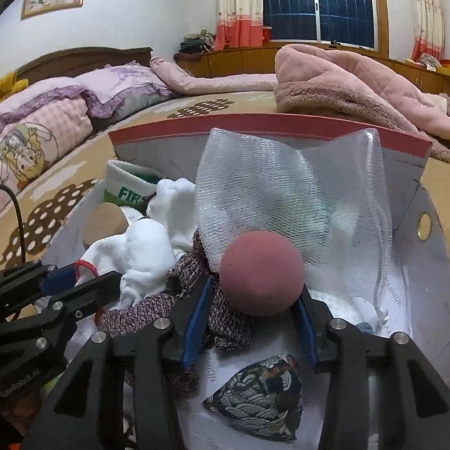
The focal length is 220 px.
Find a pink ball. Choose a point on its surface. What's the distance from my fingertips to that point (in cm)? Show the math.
Where the fingertips would meet: at (253, 287), depth ≈ 12.9 cm
Pink ball: at (262, 278), depth ≈ 8.6 cm
Ahead = object depth - fingertip depth = 8.6 - 12.9 = -4.3 cm
Right of the fingertips ≈ 0.3 cm
Down from the fingertips ≈ -1.6 cm
Distance = sqrt(ahead^2 + right^2 + down^2) = sqrt((-4.3)^2 + 0.3^2 + (-1.6)^2) = 4.6 cm
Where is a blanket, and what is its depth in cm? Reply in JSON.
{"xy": [298, 61], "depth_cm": 33.7}
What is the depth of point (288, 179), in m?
0.118
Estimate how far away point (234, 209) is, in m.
0.118
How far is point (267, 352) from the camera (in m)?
0.107
